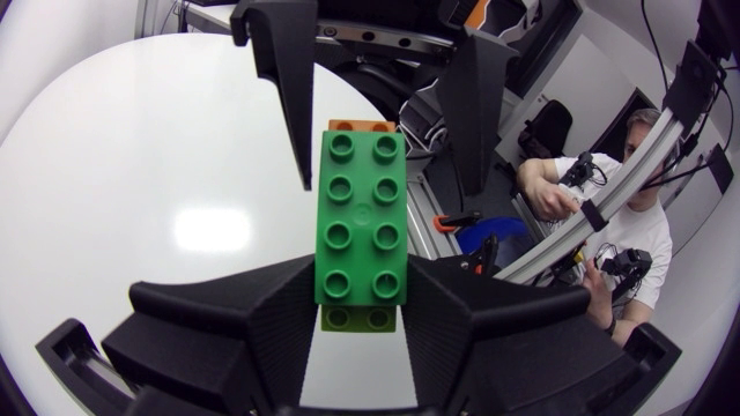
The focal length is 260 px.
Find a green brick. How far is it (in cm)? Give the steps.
Location: (361, 208)
Endpoints: (360, 131), (360, 305)
Size in the image = 305 - 131 = 174 px
Physical size ≈ 6.4 cm
Depth = focal length × physical size / size in the image = 260 × 6.4 / 174 = 9.6 cm
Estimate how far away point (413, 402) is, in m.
0.240
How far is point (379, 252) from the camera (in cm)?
8.9
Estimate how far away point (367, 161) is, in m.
0.097
